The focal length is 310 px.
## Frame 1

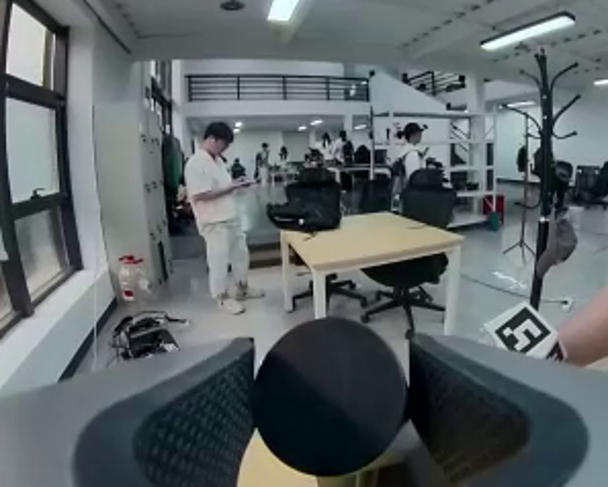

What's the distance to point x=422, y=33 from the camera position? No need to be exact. 3.3 m
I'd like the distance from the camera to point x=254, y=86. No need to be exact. 4.4 m
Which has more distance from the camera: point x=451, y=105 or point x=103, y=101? point x=451, y=105
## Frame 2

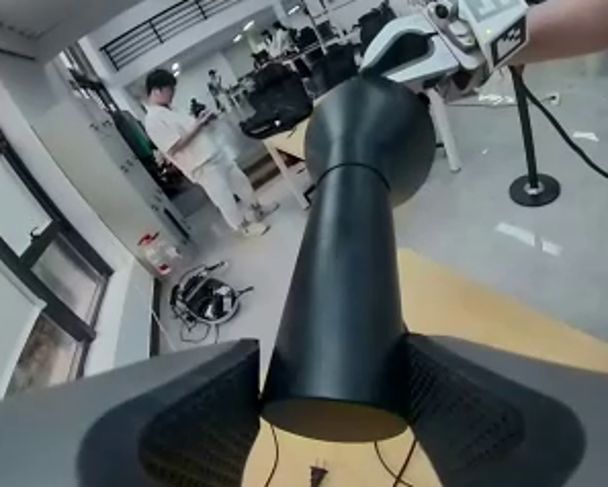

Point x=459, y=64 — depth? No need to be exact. 0.3 m
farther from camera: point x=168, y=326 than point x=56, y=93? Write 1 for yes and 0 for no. 0
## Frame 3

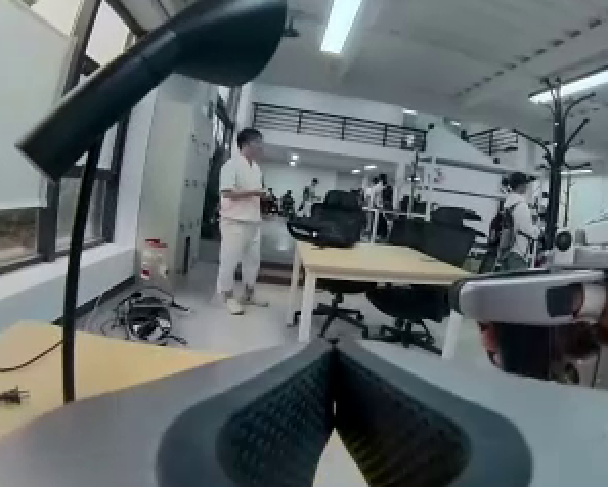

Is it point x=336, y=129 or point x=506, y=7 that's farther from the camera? point x=336, y=129
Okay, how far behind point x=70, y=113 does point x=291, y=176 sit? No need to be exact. 4.7 m
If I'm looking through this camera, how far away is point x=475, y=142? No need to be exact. 4.5 m
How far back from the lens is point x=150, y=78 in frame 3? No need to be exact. 0.2 m
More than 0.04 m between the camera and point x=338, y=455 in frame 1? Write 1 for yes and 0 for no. 1
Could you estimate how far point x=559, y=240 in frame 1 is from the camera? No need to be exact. 1.1 m
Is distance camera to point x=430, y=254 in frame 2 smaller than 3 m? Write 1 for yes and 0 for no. 1
